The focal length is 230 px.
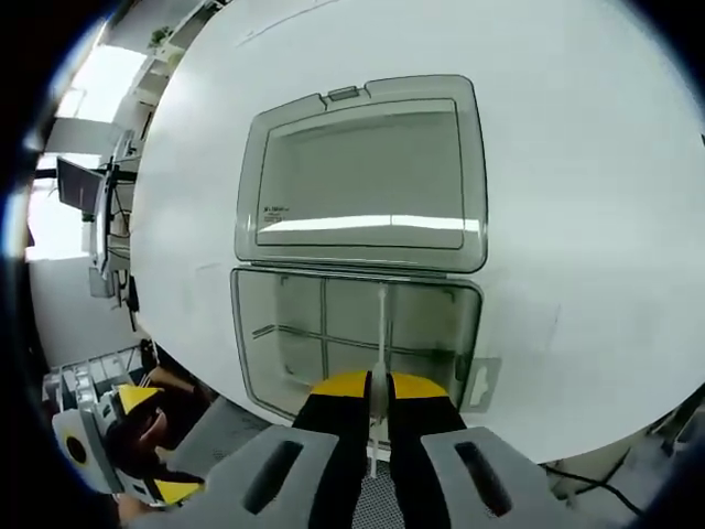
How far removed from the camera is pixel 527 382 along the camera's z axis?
5.21 inches

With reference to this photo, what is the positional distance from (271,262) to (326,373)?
0.104 m

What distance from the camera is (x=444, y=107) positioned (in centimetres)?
11.0

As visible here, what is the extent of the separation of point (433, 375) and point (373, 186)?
0.444 feet

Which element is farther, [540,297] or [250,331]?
[250,331]

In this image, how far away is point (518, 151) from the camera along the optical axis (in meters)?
0.124

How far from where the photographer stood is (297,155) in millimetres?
146

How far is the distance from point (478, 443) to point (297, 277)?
6.57 inches

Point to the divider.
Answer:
(382, 364)

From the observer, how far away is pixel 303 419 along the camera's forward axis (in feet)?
0.204

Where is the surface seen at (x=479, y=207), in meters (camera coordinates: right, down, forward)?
(0.054, -0.031, 0.104)

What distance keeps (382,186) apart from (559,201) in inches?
4.90

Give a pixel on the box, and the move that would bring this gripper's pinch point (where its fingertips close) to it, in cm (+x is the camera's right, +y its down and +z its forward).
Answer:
(253, 331), offset (-10.6, -0.5, 3.9)

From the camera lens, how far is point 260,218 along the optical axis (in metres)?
0.153

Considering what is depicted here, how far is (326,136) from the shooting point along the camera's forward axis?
140 mm

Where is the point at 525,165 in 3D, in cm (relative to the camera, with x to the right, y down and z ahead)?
(10.7, -7.2, 12.3)

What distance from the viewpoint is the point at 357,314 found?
0.551 feet

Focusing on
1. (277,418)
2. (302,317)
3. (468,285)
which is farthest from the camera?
(277,418)

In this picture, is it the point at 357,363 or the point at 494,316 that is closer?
the point at 494,316
